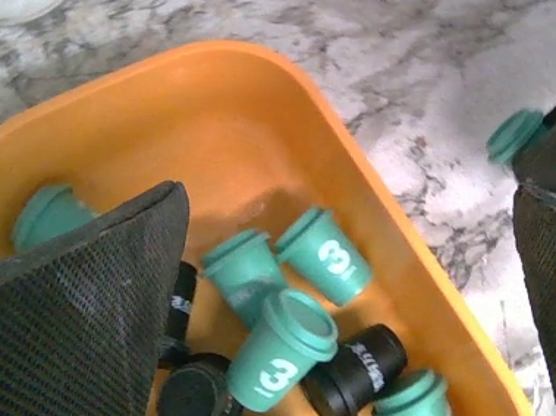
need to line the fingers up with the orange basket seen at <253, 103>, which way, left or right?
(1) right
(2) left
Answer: 2
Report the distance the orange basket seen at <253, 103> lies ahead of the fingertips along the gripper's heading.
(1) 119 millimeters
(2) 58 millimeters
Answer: 1
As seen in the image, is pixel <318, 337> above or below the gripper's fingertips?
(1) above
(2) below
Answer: 2
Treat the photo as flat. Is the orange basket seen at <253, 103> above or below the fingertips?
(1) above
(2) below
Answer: 1
